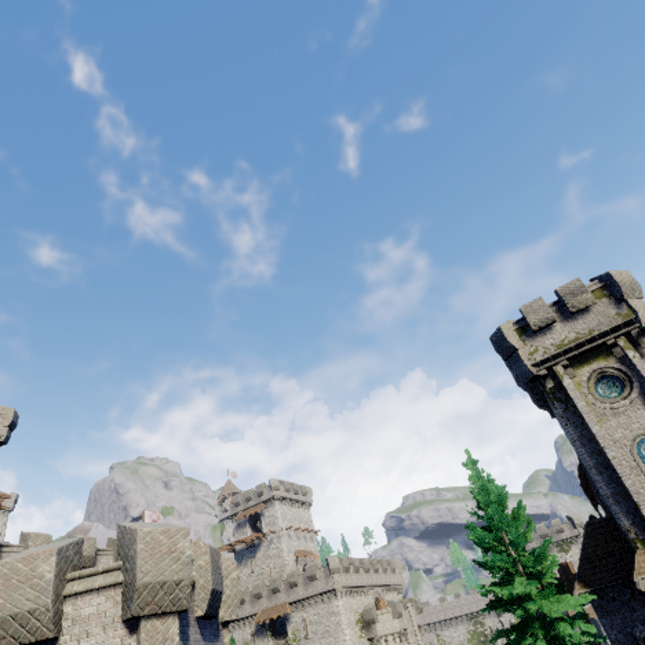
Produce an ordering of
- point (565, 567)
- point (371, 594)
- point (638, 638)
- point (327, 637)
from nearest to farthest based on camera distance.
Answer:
point (638, 638) → point (565, 567) → point (327, 637) → point (371, 594)

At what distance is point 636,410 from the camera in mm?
22595

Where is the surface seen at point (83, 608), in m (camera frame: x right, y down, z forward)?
(-5.41, 6.49, 9.34)

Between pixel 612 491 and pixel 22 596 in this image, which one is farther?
pixel 612 491

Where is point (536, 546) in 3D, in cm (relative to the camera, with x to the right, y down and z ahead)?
(3492, 3684, 6992)

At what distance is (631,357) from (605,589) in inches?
477

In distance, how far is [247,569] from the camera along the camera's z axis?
66.4 m

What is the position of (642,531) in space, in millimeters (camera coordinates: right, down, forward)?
(15086, 9935, 20371)

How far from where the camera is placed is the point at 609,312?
81.7ft

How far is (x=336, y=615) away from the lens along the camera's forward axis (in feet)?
168

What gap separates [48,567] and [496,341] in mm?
25193

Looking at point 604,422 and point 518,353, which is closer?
point 604,422

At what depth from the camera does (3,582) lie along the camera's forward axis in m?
9.28

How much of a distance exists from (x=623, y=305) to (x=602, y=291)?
1.35 m

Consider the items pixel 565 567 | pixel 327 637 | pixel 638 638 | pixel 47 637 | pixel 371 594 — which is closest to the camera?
pixel 47 637

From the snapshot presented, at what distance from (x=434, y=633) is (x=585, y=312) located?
74.5 m

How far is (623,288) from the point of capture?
81.0 feet

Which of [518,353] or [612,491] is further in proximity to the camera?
[518,353]

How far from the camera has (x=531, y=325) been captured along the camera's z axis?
26.5 meters

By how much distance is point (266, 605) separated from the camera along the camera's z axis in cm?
5595

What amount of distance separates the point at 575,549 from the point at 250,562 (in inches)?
2019

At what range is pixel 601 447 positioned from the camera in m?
22.3

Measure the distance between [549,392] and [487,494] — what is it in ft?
23.2
